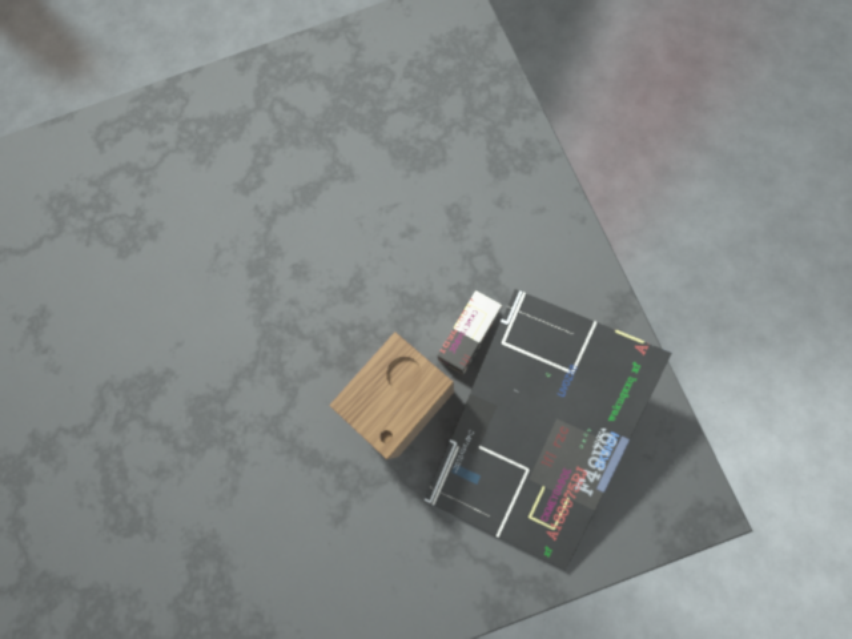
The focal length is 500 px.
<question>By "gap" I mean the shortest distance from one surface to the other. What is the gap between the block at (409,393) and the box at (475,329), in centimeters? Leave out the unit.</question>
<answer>1.1</answer>
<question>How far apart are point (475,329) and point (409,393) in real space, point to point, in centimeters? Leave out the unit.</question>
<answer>8.7</answer>
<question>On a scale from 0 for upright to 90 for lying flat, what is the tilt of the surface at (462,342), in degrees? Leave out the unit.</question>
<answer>90</answer>
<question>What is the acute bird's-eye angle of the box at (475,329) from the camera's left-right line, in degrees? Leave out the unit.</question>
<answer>59</answer>
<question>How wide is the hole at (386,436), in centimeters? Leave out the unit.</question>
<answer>0.9</answer>
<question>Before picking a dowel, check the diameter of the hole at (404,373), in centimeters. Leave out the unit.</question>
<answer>2.5</answer>
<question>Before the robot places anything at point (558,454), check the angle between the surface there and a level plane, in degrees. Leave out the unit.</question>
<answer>20</answer>
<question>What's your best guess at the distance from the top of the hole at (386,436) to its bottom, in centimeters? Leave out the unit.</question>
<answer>0.5</answer>
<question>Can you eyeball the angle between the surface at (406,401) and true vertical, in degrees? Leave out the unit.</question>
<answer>90</answer>
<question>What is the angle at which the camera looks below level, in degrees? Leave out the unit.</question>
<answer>76</answer>
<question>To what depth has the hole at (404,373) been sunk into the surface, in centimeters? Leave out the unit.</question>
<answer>0.4</answer>
